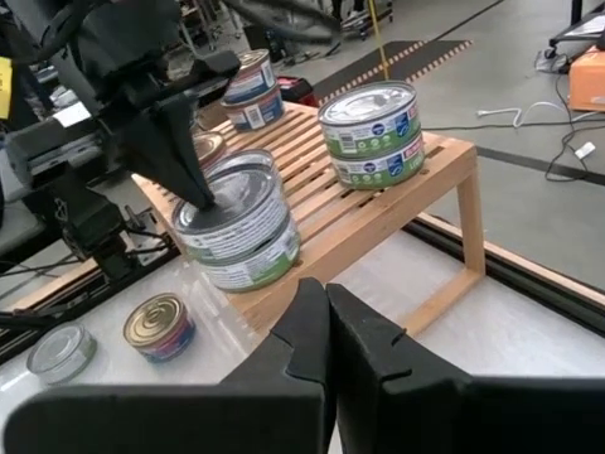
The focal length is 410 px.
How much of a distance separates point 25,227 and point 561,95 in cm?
265.3

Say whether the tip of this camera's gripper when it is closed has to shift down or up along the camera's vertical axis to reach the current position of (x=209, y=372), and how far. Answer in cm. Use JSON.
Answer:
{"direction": "down", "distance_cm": 15.5}

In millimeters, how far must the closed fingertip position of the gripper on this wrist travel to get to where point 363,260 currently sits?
449

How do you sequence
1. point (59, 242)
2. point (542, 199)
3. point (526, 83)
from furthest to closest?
point (526, 83) > point (542, 199) > point (59, 242)

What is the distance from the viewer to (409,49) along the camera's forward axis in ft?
12.352

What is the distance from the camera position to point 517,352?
0.387 meters

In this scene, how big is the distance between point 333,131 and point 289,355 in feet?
0.960

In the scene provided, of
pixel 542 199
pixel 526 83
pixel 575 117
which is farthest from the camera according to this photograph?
pixel 526 83

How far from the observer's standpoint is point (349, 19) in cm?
443.7

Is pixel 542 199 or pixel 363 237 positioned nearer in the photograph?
pixel 363 237

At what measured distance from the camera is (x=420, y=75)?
3239 millimetres

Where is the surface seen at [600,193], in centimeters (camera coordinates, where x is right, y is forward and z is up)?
(119.5, 167.4, 13.4)

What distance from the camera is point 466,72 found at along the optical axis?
299.9 centimetres

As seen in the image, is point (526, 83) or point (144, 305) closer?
point (144, 305)

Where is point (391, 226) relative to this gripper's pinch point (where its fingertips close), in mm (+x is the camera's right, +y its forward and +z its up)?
(68, 236, 19)

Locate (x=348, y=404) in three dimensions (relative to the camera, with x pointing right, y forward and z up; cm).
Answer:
(0.9, 7.9, -3.4)

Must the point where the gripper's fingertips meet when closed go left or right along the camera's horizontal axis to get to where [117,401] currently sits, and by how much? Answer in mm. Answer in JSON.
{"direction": "left", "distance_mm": 22}

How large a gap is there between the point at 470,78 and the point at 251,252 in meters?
3.037

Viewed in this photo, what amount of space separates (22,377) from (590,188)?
6.533 feet

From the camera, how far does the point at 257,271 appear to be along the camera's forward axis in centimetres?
30.6

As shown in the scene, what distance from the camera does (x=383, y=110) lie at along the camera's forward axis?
335mm

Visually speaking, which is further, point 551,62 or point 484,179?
point 551,62

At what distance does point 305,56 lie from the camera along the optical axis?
4500 millimetres

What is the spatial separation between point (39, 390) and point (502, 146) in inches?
86.78

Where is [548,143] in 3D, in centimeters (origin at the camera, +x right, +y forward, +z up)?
(120.9, 204.3, 41.2)

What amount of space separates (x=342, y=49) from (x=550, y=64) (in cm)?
224.5

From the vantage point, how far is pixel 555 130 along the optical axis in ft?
6.890
